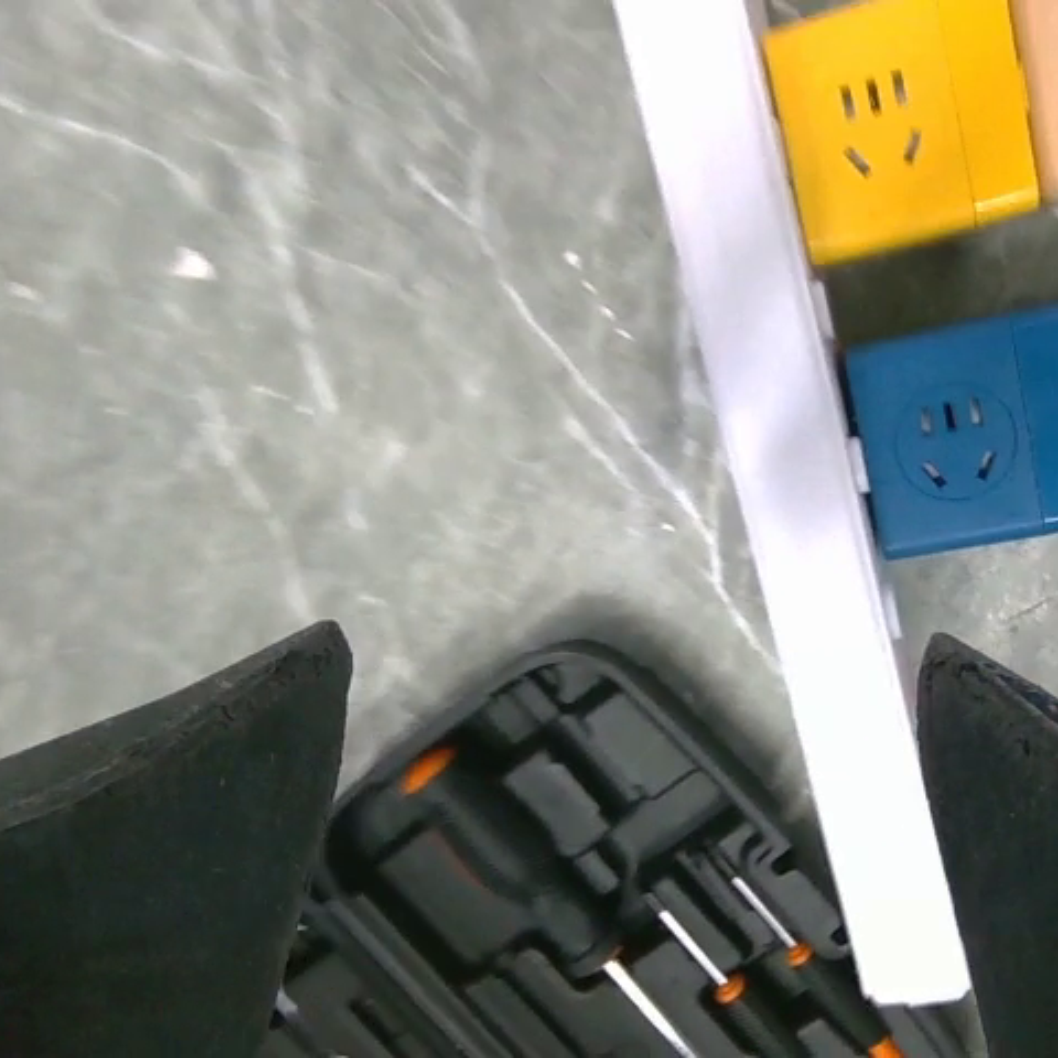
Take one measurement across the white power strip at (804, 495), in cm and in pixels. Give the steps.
Physical size: about 2.9 cm
Endpoints: (743, 509), (855, 484)
Size in the image = sqrt((855 - 743)^2 + (509 - 484)^2) = 115 px
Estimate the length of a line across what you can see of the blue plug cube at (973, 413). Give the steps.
Physical size: about 5.8 cm
Endpoints: (957, 324), (996, 540)
Size in the image = sqrt((996 - 957)^2 + (540 - 324)^2) = 219 px
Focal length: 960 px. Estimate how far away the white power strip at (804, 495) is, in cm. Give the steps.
Distance = focal length * physical size / size in the image = 960 * 2.9 / 115 = 24.2 cm
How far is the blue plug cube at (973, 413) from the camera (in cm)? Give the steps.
Distance = focal length * physical size / size in the image = 960 * 5.8 / 219 = 25.4 cm
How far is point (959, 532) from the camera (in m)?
0.256
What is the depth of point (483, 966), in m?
0.358
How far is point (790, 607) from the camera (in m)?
0.252
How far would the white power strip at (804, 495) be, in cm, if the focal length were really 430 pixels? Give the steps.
Distance = focal length * physical size / size in the image = 430 * 2.9 / 115 = 10.8 cm
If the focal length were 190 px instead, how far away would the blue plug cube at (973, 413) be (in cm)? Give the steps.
Distance = focal length * physical size / size in the image = 190 * 5.8 / 219 = 5.0 cm
